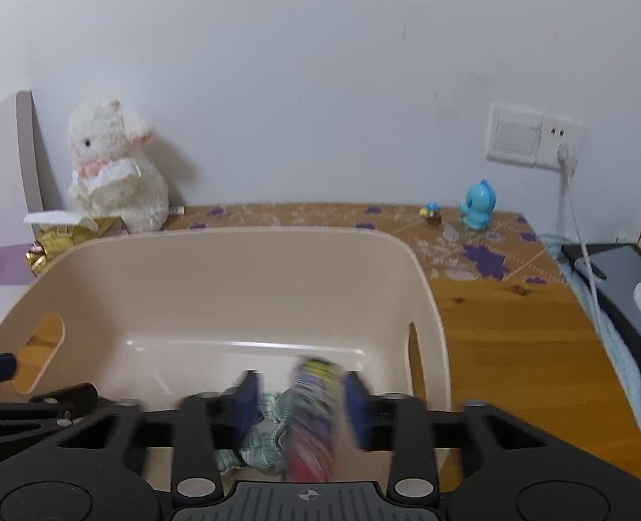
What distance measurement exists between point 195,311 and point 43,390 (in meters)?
0.160

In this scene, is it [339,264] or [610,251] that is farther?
[610,251]

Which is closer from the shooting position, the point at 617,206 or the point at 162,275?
the point at 162,275

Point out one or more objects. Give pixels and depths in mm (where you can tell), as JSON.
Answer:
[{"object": "colourful packet", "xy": [313, 418]}, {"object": "blue figurine", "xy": [476, 205], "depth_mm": 496}, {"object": "tiny toy", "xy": [432, 214], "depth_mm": 524}, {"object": "cable", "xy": [572, 205]}, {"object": "scrunchie", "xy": [268, 435]}]

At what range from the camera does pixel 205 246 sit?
0.954 ft

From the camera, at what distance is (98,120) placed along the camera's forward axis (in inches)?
17.08

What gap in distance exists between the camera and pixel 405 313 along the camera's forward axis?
25.3cm

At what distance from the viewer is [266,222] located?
0.548 m

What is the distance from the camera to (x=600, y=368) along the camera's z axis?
288 millimetres

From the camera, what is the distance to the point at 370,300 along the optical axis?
0.297 m

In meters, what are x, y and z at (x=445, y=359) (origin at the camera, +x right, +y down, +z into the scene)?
(0.060, 0.046, 0.166)

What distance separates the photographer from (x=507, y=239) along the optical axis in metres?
0.490

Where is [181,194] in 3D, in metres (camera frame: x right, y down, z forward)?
(-0.239, -0.118, 0.604)

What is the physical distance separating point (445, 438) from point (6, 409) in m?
0.169

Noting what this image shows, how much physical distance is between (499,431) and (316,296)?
23.6 centimetres

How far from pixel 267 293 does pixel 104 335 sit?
0.580 ft

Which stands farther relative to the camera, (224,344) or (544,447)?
(224,344)

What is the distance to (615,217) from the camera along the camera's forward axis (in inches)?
21.40
